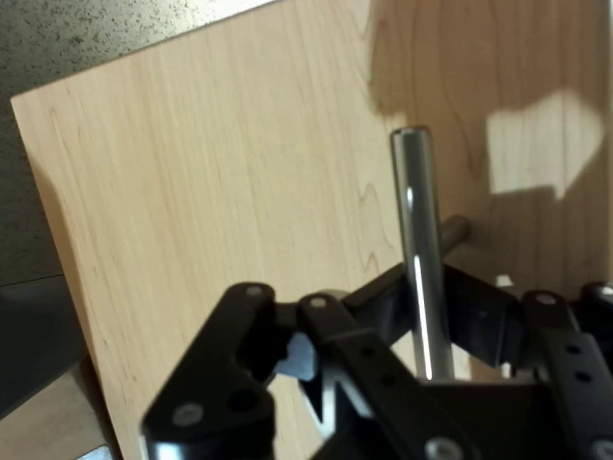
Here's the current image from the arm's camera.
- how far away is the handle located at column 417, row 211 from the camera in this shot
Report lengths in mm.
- 134mm
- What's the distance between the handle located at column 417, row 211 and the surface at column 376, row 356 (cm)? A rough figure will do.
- 5cm
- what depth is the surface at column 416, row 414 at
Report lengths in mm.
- 75mm
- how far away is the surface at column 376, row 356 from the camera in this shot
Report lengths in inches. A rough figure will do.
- 4in
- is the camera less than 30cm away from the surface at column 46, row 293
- no
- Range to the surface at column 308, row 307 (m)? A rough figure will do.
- 0.12m
